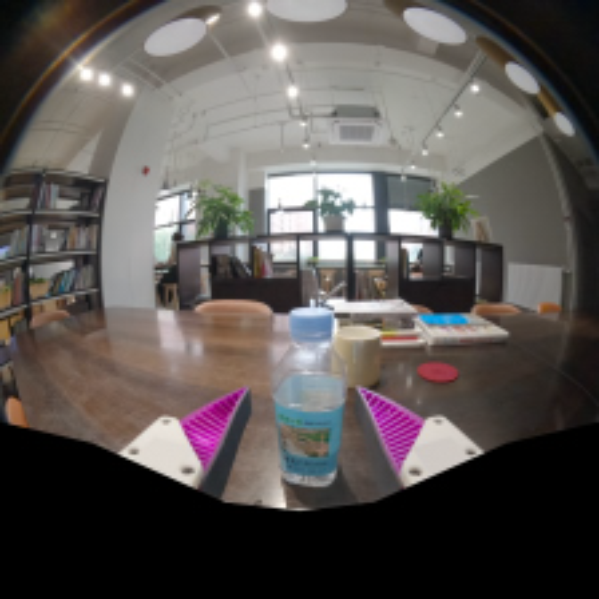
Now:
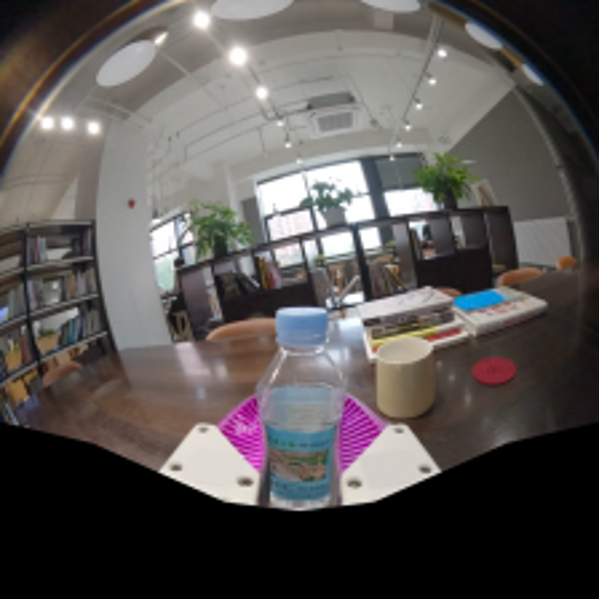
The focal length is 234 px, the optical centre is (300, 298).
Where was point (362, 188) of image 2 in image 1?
[368, 201]
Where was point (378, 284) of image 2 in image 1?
[361, 293]
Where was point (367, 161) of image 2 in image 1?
[379, 176]
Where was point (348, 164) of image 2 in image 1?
[360, 175]
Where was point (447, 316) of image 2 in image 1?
[408, 324]
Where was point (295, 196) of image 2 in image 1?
[302, 196]
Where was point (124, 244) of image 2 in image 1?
[130, 209]
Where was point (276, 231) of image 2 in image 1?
[277, 225]
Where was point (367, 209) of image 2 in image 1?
[369, 222]
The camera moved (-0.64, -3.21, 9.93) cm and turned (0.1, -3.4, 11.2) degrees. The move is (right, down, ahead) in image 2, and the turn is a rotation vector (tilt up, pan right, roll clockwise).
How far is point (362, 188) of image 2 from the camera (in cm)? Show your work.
Match in image 1: (368, 201)
Lens distortion: too large to triangulate
Estimated depth: about 556.7 cm
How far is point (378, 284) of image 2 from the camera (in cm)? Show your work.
Match in image 1: (361, 293)
Lens distortion: small
Without the rotation = (361, 293) rotated by (-0.1, 3.4, -11.2) degrees = (374, 280)
Disparity in x = 374 - 378 = -4 px, too small to triangulate
Estimated depth: about 159.9 cm
